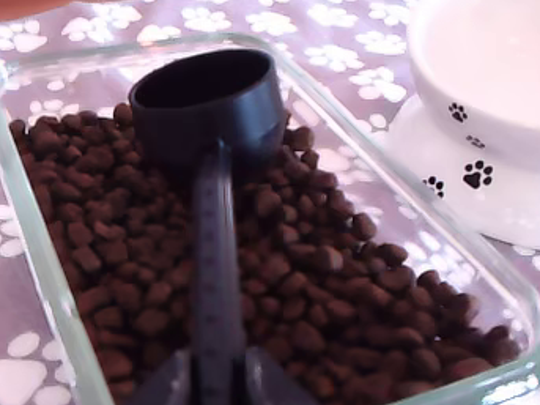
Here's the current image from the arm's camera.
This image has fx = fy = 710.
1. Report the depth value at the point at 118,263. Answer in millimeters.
212 mm
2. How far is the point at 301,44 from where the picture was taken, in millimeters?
436 mm
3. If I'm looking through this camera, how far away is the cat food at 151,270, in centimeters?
21.0 cm
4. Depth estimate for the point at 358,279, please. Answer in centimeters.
21.2 cm
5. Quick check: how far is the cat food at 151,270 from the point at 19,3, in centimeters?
30.6 cm
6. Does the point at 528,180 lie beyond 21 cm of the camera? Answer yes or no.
yes
